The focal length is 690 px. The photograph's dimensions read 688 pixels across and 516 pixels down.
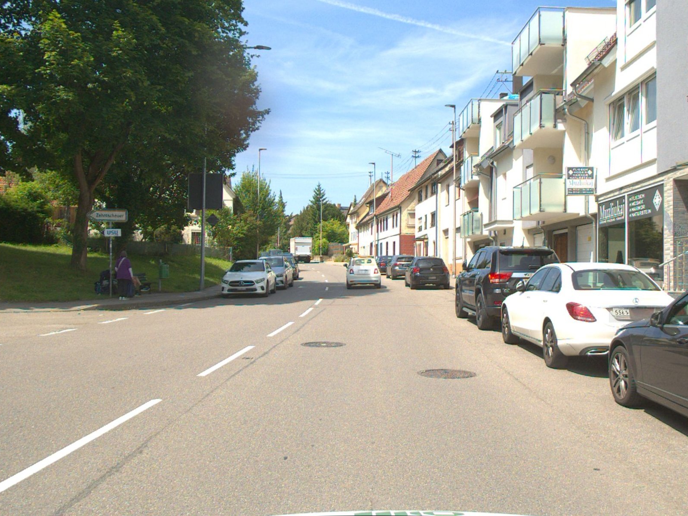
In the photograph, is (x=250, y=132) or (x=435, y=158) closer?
(x=250, y=132)

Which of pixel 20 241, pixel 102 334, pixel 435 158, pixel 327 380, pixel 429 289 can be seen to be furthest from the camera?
pixel 435 158

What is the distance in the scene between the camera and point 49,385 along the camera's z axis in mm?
8450

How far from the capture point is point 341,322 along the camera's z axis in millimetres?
17075

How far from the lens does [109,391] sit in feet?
26.5

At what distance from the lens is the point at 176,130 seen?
2571 centimetres

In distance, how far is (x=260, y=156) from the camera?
197 feet

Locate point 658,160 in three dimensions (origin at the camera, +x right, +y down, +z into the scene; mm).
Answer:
(7341, -2159, 15886)

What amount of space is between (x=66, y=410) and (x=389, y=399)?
3296mm

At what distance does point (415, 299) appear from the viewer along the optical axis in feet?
84.1

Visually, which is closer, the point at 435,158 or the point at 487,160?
the point at 487,160

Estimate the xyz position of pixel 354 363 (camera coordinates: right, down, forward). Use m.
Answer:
(0.16, 1.49, 10.24)

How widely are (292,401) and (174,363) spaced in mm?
3313

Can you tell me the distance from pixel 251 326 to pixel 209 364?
231 inches

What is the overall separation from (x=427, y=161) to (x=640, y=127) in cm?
4867

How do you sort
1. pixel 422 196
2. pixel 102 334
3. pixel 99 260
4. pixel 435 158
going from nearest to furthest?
pixel 102 334
pixel 99 260
pixel 422 196
pixel 435 158

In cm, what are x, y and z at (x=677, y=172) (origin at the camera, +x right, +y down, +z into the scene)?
(734, -179, 1498)

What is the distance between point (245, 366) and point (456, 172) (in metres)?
35.7

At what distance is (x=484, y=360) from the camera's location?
35.3 ft

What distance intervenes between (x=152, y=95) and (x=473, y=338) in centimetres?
1399

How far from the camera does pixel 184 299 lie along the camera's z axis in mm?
25035

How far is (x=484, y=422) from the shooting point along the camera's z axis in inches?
260

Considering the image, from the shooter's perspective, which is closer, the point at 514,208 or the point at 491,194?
the point at 514,208
